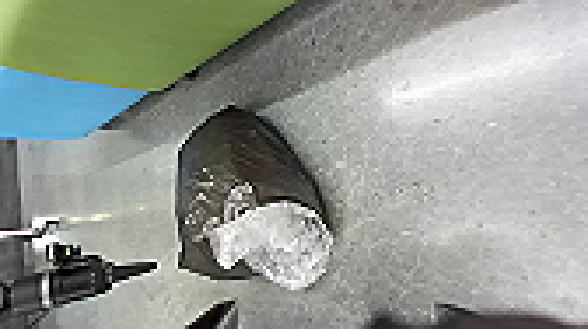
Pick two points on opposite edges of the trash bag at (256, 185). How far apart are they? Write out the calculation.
True size ≈ 32.7 cm
Edge pixels: (250, 275), (261, 121)
Size in the image = √((261 − 250)² + (275 − 121)²) = 154 px
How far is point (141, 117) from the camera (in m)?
1.111
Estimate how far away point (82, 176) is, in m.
1.489
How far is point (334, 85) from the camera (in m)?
0.617
